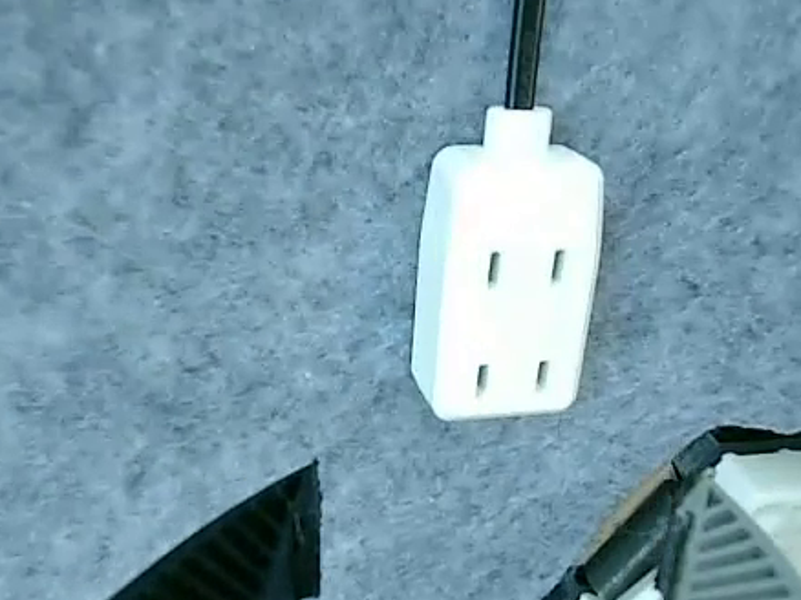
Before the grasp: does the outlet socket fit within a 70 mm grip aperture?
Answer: Yep.
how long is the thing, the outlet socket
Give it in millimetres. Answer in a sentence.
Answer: It's about 56 mm long.
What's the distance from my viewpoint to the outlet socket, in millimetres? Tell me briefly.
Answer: Close to 145 mm.
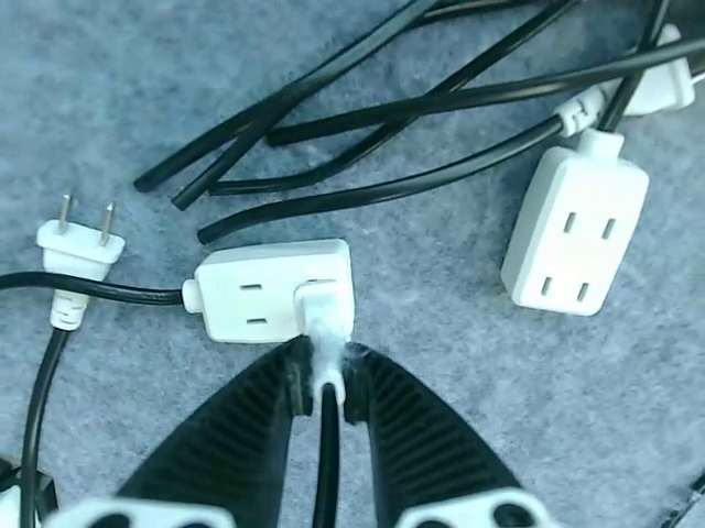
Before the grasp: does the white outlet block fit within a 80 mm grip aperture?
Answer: Yep.
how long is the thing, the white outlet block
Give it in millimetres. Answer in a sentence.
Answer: It's about 58 mm long.
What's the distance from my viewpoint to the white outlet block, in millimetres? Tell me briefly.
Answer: Close to 160 mm.
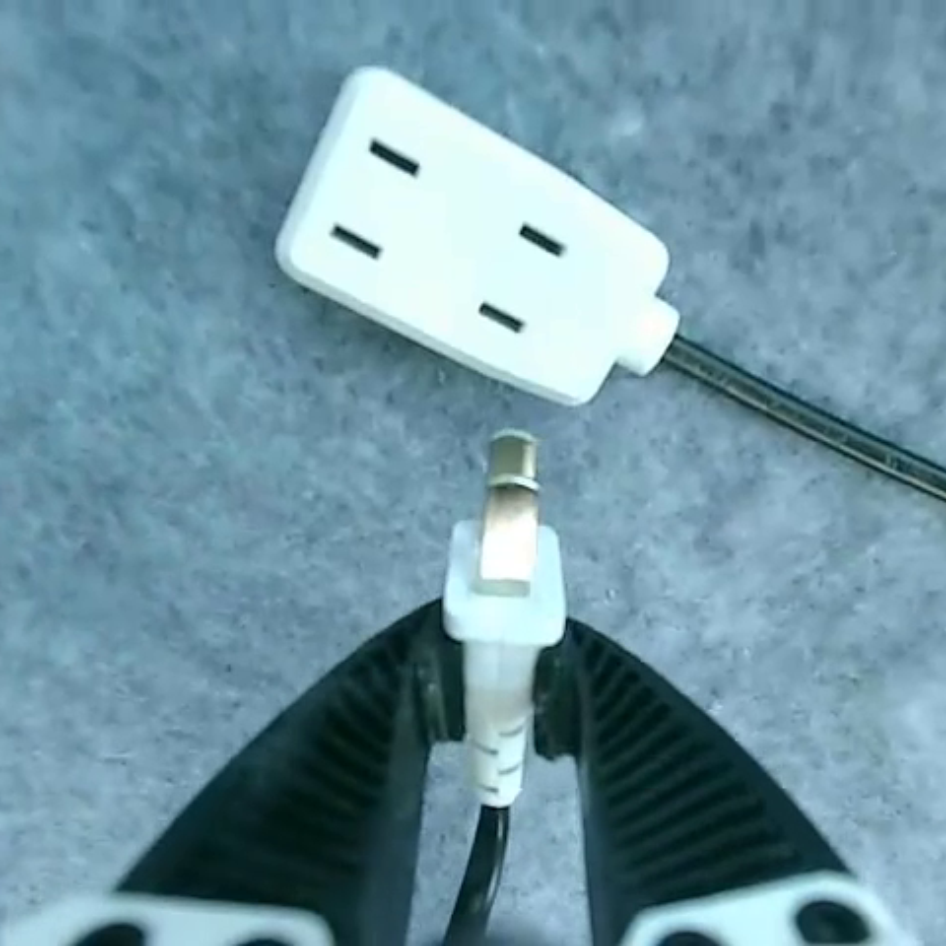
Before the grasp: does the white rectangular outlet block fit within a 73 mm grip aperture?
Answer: Yep.
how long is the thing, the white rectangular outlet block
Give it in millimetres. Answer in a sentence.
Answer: It's about 56 mm long.
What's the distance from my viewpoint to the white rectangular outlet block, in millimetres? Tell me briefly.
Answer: Close to 118 mm.
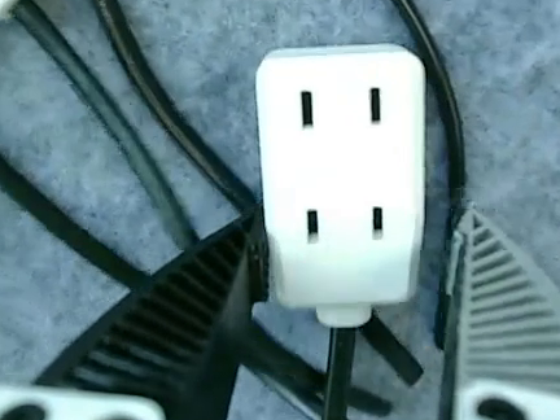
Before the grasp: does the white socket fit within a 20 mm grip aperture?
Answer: Nope.
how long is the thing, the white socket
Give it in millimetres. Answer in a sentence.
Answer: It's about 58 mm long.
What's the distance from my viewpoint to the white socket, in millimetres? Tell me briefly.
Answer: Close to 110 mm.
